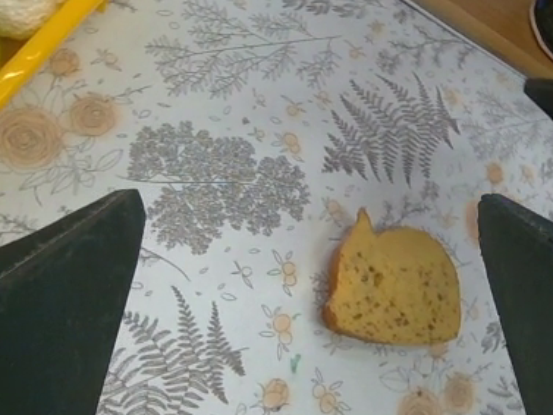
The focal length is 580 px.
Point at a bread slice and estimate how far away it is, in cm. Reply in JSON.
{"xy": [392, 277], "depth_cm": 40.7}
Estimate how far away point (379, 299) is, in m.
0.396
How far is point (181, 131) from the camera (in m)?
0.391
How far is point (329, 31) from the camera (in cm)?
48.6
